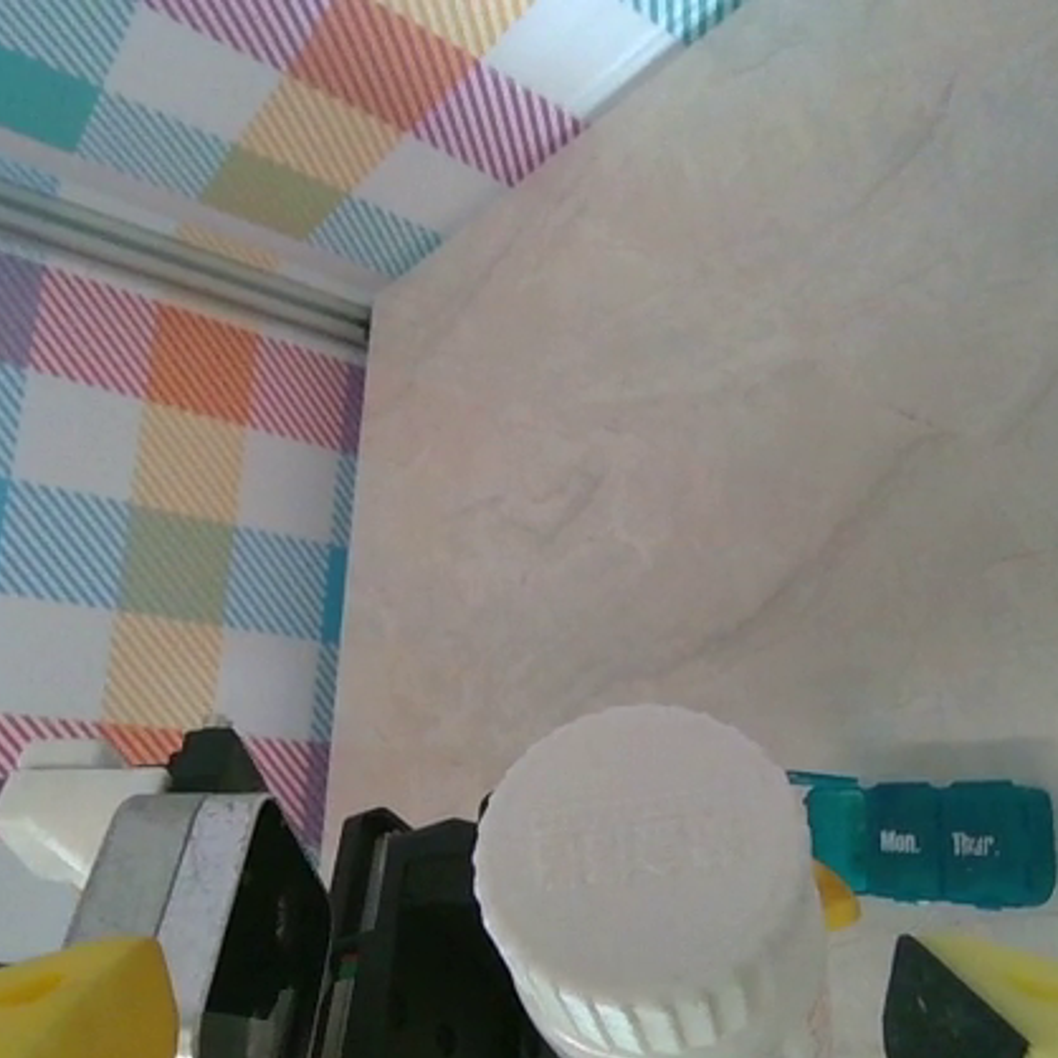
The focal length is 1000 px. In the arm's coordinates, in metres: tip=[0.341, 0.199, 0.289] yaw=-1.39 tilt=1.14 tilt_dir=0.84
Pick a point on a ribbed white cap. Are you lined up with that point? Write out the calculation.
Ribbed white cap: pixel (649, 874)
Spot straight below the gripper: (710, 981)
Gap right in the picture ≈ -0.008 m
Gap up in the picture ≈ 0.012 m
Picture right, in the arm's axes = (cos(yaw), sin(yaw)) = (cos(-1.39), sin(-1.39)) = (0.180, -0.984)
Picture up, in the arm's axes = (-sin(yaw), cos(yaw)) = (0.984, 0.180)
Move = gap right × picture right + gap up × picture up = -0.008 × (0.180, -0.984) + 0.012 × (0.984, 0.180) = (0.010, 0.010) m
New position = tip + move = (0.341, 0.199) + (0.010, 0.010) = (0.351, 0.209) m
Length of the move = √(0.010² + 0.010²) = 0.014 m
Lined up (within 0.02 m)? 0.014 < 0.02, so yes
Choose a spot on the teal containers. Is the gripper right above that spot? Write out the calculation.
Teal containers: pixel (935, 844)
Spot straight below the gripper: (710, 981)
Gap right in the picture ≈ -0.113 m (measured in the arm's xy plane; from this camera angle, the point appears right of the landing spot)
Gap up in the picture ≈ 0.039 m
Picture right, in the arm's axes = (cos(yaw), sin(yaw)) = (cos(-1.39), sin(-1.39)) = (0.180, -0.984)
Picture up, in the arm's axes = (-sin(yaw), cos(yaw)) = (0.984, 0.180)
Move = gap right × picture right + gap up × picture up = -0.113 × (0.180, -0.984) + 0.039 × (0.984, 0.180) = (0.018, 0.118) m
New position = tip + move = (0.341, 0.199) + (0.018, 0.118) = (0.359, 0.317) m
Length of the move = √(0.018² + 0.118²) = 0.119 m
Lined up (within 0.02 m)? 0.119 ≥ 0.02, so no
